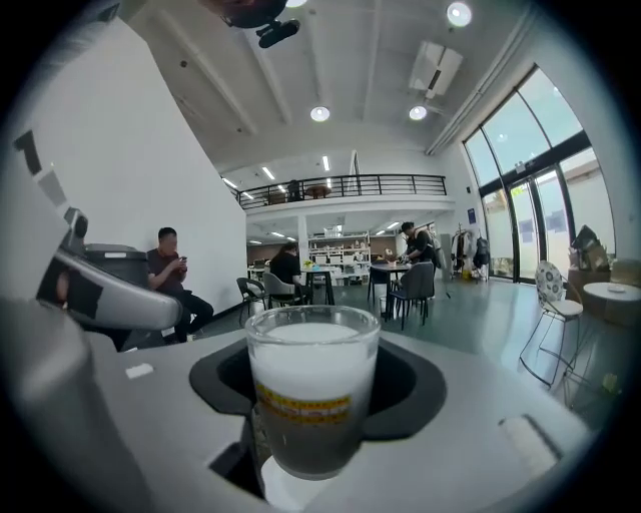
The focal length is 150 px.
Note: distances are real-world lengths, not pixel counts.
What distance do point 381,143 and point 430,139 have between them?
1889 mm

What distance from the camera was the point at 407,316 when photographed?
184.4 cm

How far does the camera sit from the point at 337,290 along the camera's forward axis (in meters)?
3.754

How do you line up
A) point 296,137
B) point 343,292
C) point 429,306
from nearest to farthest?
point 429,306, point 343,292, point 296,137

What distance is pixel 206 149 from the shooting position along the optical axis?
4.263 meters

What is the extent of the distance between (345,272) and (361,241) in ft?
3.332

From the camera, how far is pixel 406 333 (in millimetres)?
1441

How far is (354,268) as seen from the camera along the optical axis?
4219 millimetres

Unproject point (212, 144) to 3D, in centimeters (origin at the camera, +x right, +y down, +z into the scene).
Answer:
(-399.5, -416.6, 418.8)

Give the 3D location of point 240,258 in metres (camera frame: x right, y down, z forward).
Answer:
(-1.500, 0.048, 2.697)

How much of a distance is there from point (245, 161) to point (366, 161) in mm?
4125

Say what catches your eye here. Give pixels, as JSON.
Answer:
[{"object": "unreadable yellow printed band", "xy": [303, 406]}, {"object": "cup", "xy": [311, 352]}]

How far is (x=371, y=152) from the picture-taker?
4.370m

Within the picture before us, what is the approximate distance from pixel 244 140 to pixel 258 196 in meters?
2.173

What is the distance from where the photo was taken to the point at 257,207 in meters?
4.239

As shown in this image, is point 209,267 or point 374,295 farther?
point 374,295

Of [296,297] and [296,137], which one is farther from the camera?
[296,137]

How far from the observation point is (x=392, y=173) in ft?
13.976
